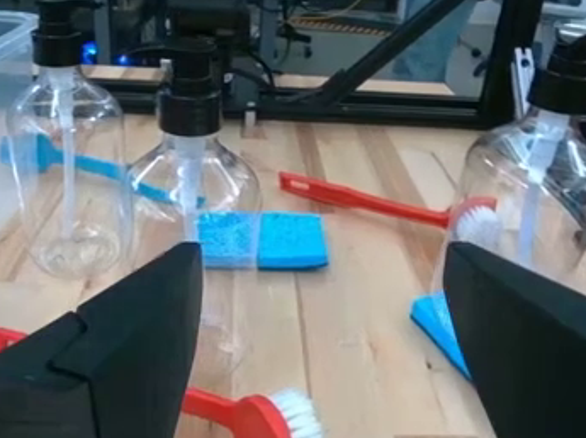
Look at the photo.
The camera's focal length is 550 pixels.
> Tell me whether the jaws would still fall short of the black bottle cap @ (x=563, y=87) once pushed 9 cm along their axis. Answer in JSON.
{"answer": true}
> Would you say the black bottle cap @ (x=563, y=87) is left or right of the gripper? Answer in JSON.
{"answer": "right"}
